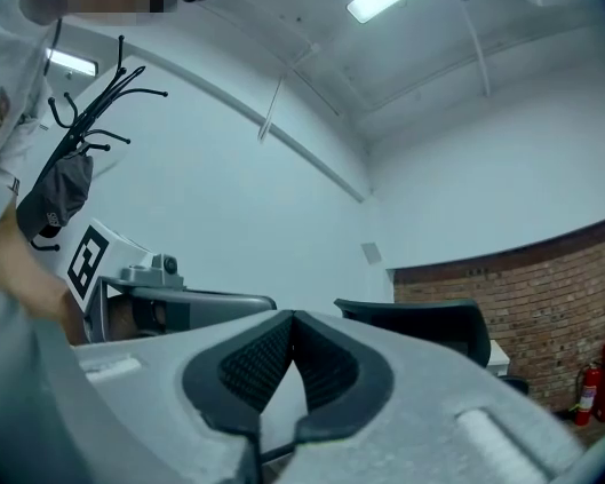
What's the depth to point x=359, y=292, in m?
1.60 meters
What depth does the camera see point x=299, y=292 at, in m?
1.11 meters
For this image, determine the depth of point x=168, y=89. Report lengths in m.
0.62 meters
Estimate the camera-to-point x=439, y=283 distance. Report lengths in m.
1.41 meters
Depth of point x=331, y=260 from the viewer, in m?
1.37 meters
